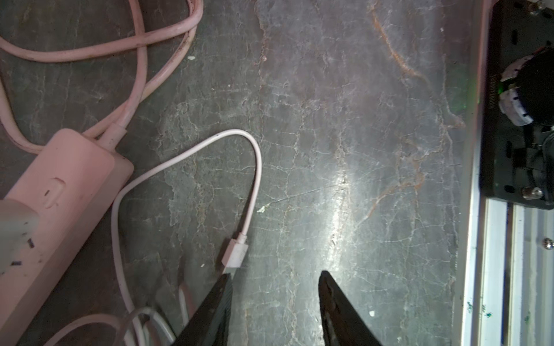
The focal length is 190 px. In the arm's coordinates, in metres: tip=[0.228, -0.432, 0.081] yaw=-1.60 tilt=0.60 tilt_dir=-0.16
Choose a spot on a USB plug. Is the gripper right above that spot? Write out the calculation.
USB plug: pixel (235, 253)
Going straight down, the gripper lands at: (267, 247)
Gap right in the image ≈ -0.027 m
Gap up in the image ≈ -0.003 m
Image right, in the arm's axes = (cos(yaw), sin(yaw)) = (cos(-1.60), sin(-1.60)) = (-0.029, -1.000)
Image up, in the arm's axes = (-sin(yaw), cos(yaw)) = (1.000, -0.029)
Move = gap right × image right + gap up × image up = -0.027 × (-0.029, -1.000) + (-0.003) × (1.000, -0.029) = (-0.002, 0.027) m
Goal = tip + move = (0.228, -0.432) + (-0.002, 0.027) = (0.226, -0.405) m
Length of the move = √((-0.002)² + 0.027²) = 0.027 m
Lined up (within 0.02 m)? 0.027 ≥ 0.02, so no
